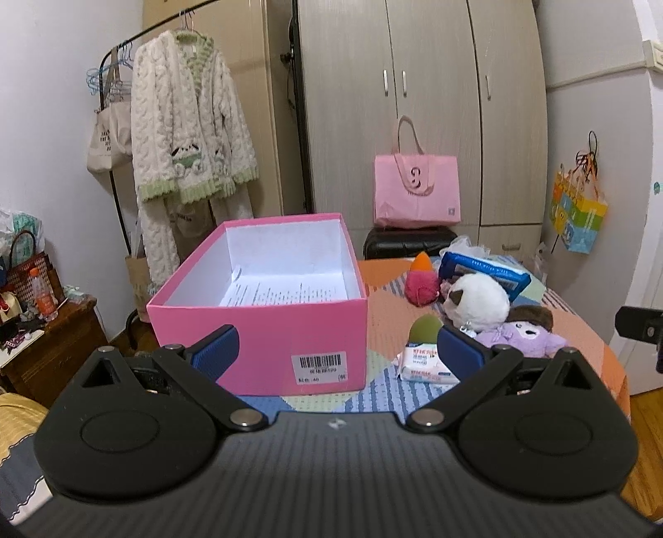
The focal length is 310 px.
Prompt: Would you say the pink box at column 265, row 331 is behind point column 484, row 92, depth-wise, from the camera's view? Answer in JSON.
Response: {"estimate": false}

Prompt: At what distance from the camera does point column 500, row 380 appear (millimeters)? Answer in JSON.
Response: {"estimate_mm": 73}

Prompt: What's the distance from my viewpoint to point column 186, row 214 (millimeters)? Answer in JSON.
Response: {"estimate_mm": 1347}

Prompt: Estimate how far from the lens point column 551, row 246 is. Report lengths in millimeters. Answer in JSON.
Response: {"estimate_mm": 1142}

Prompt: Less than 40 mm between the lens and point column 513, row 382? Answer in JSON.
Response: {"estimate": false}

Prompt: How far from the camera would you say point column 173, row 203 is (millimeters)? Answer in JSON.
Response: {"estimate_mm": 919}

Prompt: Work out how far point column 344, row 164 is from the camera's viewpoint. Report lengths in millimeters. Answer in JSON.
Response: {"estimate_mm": 1173}

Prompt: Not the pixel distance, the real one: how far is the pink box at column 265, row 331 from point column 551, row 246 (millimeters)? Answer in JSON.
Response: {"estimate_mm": 1367}

